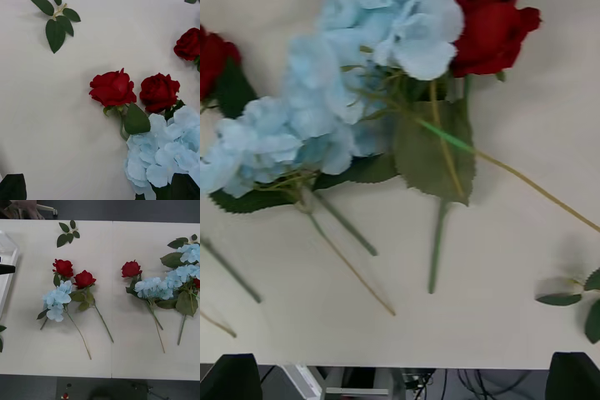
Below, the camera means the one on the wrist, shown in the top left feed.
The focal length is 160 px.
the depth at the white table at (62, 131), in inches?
It's 11 in away.
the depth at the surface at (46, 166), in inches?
It's 10 in away.
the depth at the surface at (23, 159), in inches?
It's 10 in away.
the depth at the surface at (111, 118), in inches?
It's 13 in away.
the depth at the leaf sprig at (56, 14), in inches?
It's 14 in away.
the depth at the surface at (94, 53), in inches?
It's 15 in away.
